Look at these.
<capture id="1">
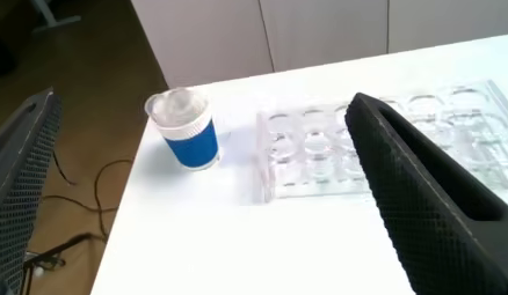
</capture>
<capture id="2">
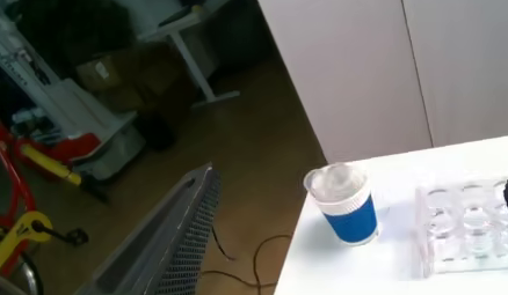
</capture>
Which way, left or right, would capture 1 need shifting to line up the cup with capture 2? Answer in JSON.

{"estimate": "right"}

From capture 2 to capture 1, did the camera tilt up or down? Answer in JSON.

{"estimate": "down"}

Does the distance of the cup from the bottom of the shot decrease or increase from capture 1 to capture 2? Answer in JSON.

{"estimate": "decrease"}

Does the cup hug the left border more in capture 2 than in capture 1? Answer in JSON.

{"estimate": "no"}

